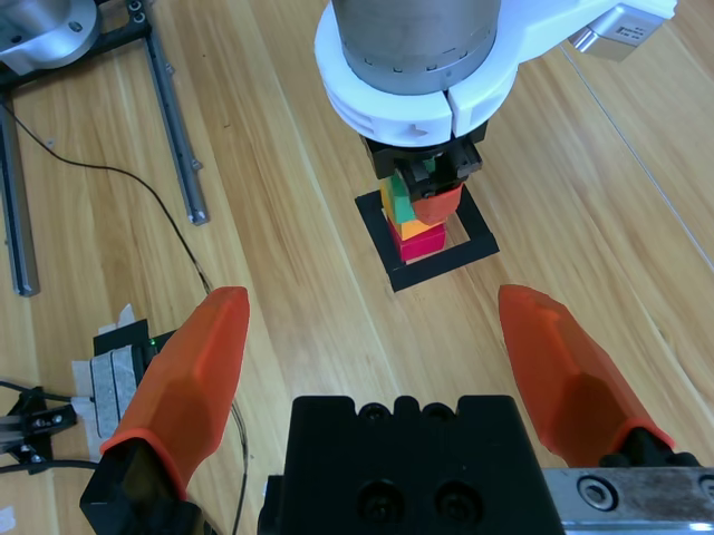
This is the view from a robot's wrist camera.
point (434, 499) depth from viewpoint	6.4 cm
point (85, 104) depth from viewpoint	50.1 cm
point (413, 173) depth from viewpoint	24.0 cm
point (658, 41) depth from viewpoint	43.2 cm
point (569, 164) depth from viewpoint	40.8 cm
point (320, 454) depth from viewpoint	7.2 cm
